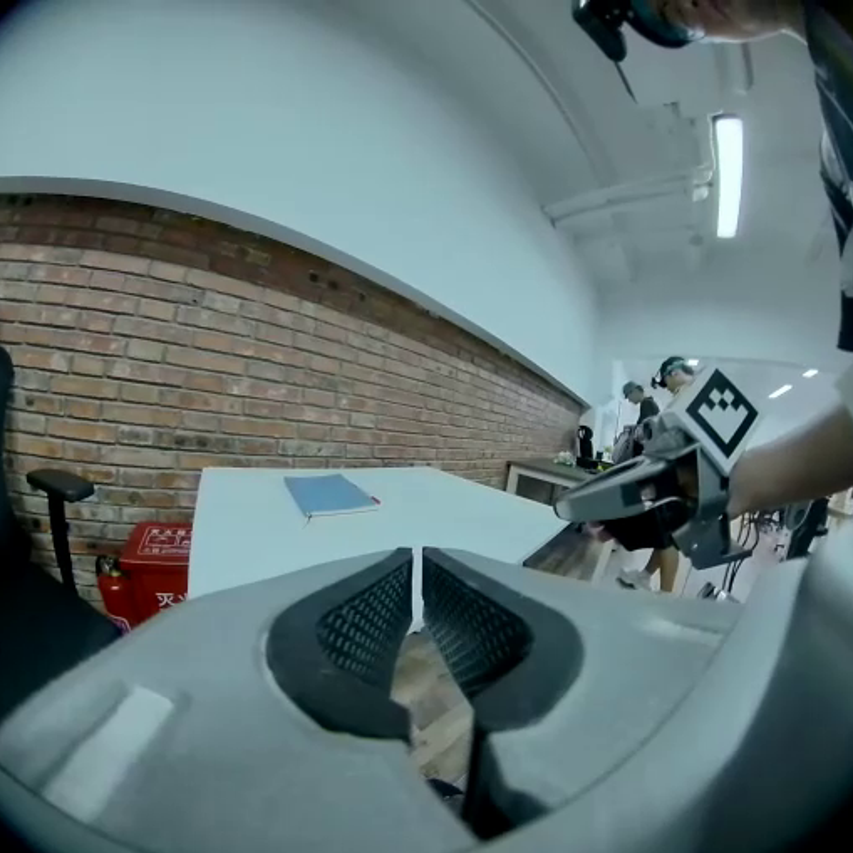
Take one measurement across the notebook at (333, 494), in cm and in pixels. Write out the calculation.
Actual span ≈ 16.1 cm
Endpoints: (291, 498), (365, 492)
Apparent span = sqrt((365 - 291)^2 + (498 - 492)^2) = 74 px
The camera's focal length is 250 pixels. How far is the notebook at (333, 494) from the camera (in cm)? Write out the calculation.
Distance = focal length * actual span / apparent span = 250 * 16.1 / 74 = 54.4 cm
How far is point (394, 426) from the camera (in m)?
1.070
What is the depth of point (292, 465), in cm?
80.0
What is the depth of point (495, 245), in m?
1.221
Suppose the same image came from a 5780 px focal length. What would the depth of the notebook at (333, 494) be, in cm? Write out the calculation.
Distance = focal length * actual span / apparent span = 5780 * 16.1 / 74 = 1257.5 cm
